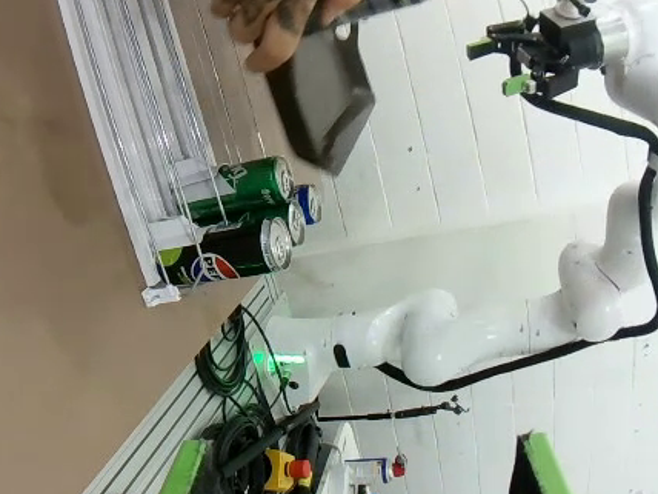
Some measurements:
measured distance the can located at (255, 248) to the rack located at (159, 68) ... 27 cm.
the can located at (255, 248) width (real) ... 5 cm.
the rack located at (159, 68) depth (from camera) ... 63 cm.
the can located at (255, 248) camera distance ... 53 cm.
